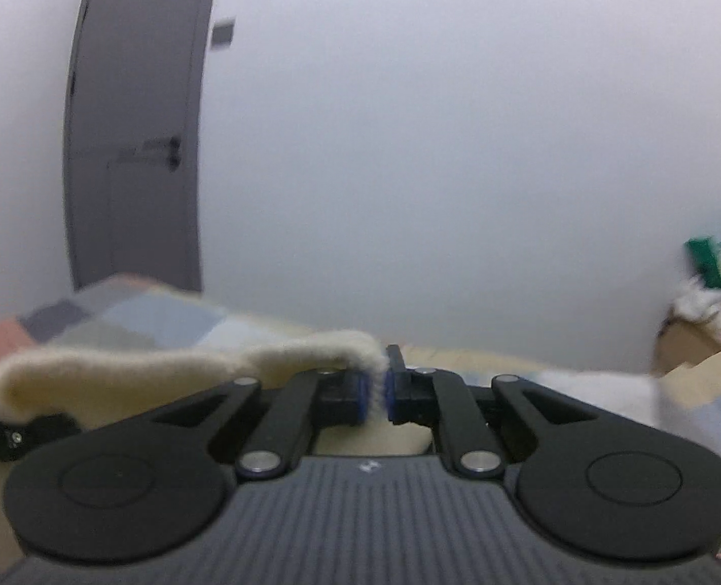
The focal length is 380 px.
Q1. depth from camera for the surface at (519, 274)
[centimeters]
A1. 107.6

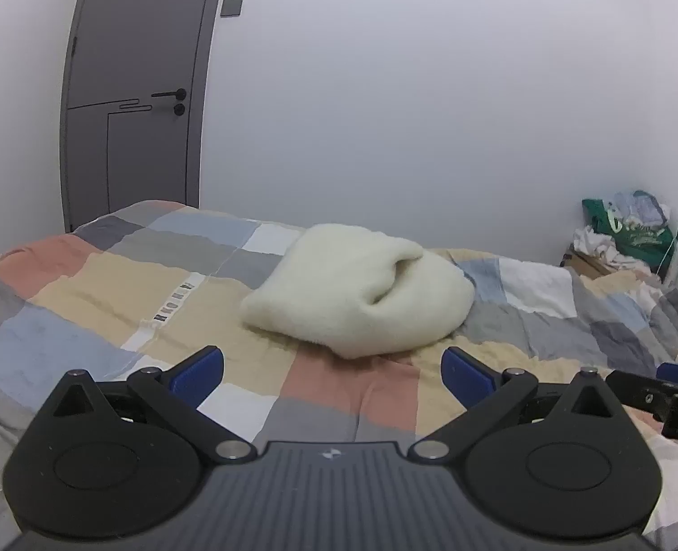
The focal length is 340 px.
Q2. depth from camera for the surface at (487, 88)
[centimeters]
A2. 112.2

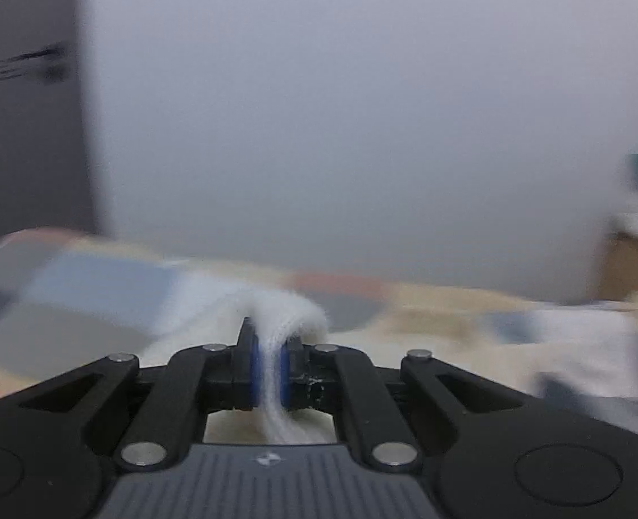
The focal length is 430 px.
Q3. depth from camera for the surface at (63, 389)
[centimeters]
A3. 7.7

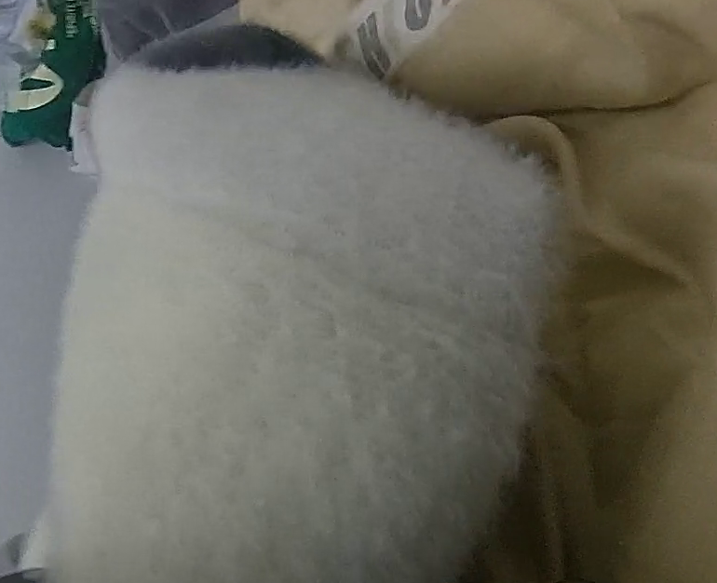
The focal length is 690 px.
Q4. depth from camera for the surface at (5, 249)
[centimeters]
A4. 99.2

